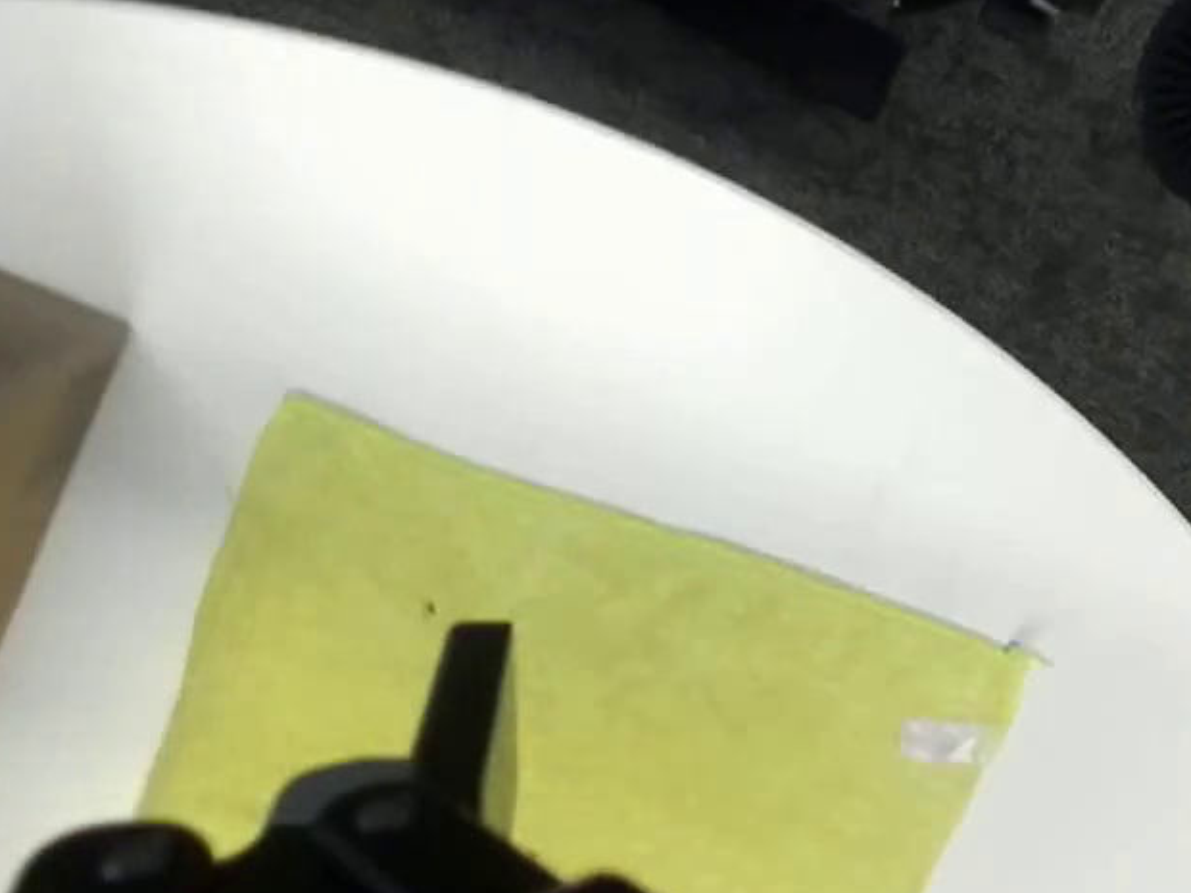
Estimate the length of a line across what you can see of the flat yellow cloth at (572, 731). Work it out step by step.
True span ≈ 31.0 cm
Edges: (202, 603), (939, 858)
Span in pixels = √((939 - 202)² + (858 - 603)²) = 780 px
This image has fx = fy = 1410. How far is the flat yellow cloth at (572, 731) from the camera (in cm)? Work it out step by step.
Distance from the camera = focal length × true span / span in pixels = 1410 × 31.0 / 780 = 56.0 cm
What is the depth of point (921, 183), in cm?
132.6
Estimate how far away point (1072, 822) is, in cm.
58.7
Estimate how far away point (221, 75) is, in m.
0.47
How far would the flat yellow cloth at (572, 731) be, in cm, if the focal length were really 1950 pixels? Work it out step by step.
Distance from the camera = focal length × true span / span in pixels = 1950 × 31.0 / 780 = 77.5 cm
